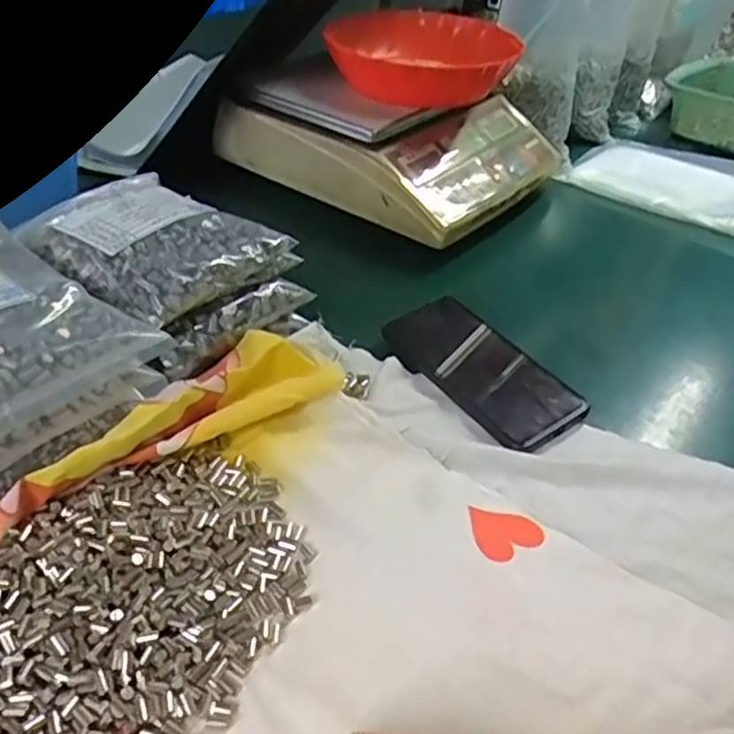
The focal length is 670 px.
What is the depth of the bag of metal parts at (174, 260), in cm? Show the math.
Opposite edges: (13, 231), (300, 262)
Physical size parallel to the image plane ≈ 21.6 cm
Size in the image = √((300 - 13)² + (262 - 231)²) = 289 px
Distance from the camera = focal length × physical size / size in the image = 670 × 21.6 / 289 = 50.1 cm
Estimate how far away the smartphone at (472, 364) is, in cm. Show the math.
Opposite edges: (404, 314), (560, 434)
Physical size parallel to the image plane ≈ 15.2 cm
Size in the image = √((560 - 404)² + (434 - 314)²) = 197 px
Distance from the camera = focal length × physical size / size in the image = 670 × 15.2 / 197 = 51.7 cm
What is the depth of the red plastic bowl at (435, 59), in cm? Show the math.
Opposite edges: (324, 43), (522, 52)
Physical size parallel to the image plane ≈ 21.5 cm
Size in the image = √((522 - 324)² + (52 - 43)²) = 198 px
Distance from the camera = focal length × physical size / size in the image = 670 × 21.5 / 198 = 72.8 cm
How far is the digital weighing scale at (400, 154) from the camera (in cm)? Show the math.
Opposite edges: (243, 78), (526, 196)
Physical size parallel to the image plane ≈ 35.7 cm
Size in the image = √((526 - 243)² + (196 - 78)²) = 307 px
Distance from the camera = focal length × physical size / size in the image = 670 × 35.7 / 307 = 77.9 cm
